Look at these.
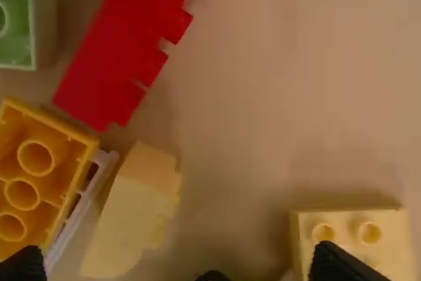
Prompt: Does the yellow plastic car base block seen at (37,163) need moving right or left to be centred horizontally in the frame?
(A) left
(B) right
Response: B

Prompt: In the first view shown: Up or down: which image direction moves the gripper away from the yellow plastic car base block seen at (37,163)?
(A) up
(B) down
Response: B

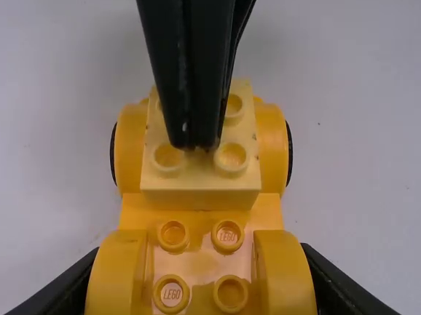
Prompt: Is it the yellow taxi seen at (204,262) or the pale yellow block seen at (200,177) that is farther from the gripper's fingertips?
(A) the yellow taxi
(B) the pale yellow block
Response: B

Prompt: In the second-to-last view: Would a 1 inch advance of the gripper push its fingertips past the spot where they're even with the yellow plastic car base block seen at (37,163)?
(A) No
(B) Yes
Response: A

